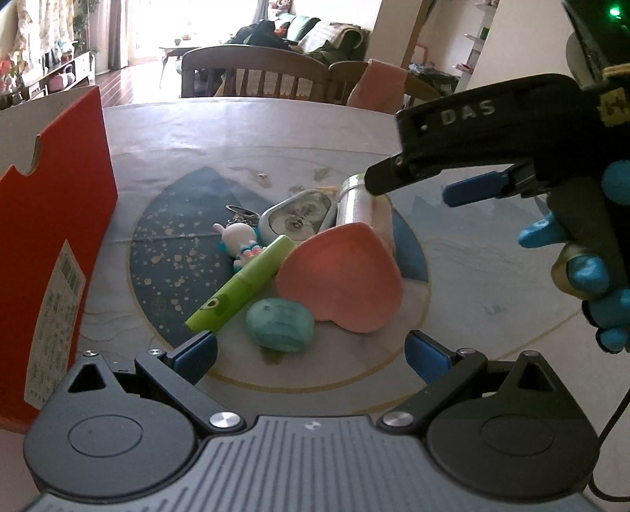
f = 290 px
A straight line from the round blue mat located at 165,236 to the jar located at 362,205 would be 0.15 m long.
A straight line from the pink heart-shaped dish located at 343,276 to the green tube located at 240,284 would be 0.06 m long.
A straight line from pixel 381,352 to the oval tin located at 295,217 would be 0.12 m long.
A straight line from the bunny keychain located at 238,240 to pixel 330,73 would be 0.82 m long.
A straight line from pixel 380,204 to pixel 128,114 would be 0.40 m long.
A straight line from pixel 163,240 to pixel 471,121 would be 0.21 m long.
